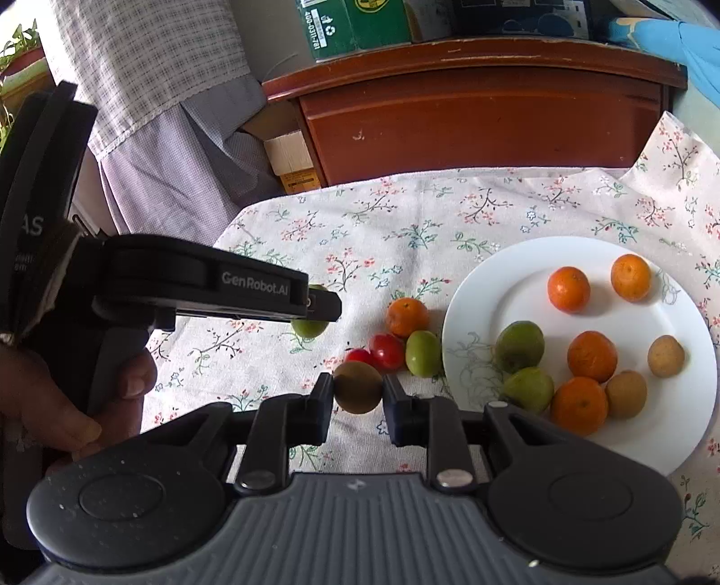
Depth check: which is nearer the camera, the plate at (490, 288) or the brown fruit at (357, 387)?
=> The brown fruit.
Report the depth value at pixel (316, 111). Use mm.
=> 350 mm.
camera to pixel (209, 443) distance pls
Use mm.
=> 66 mm.
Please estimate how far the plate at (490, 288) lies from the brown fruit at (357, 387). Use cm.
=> 14.5 cm.
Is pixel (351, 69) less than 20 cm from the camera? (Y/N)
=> N.
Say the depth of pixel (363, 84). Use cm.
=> 31.0 cm.
